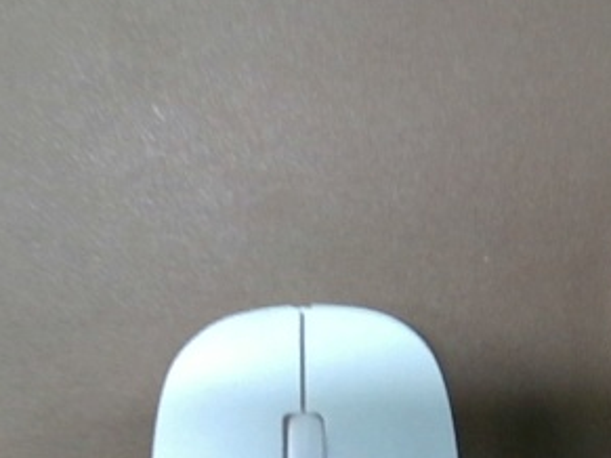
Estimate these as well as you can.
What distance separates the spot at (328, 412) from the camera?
15.1 cm
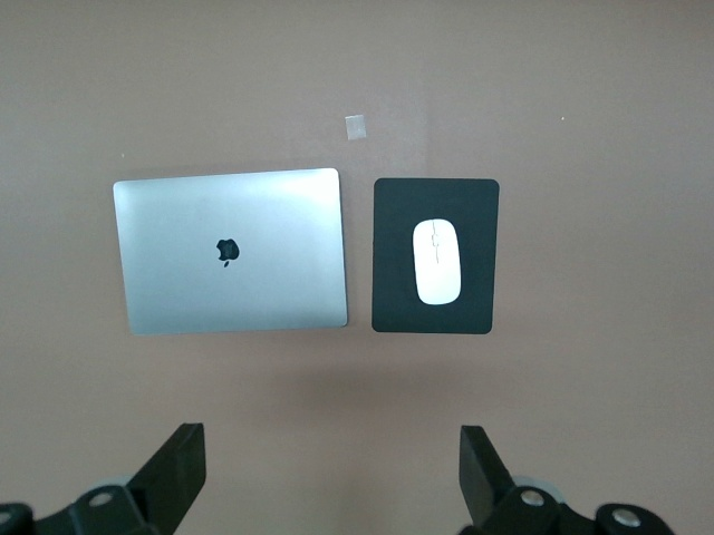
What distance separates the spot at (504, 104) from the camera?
54.9 cm
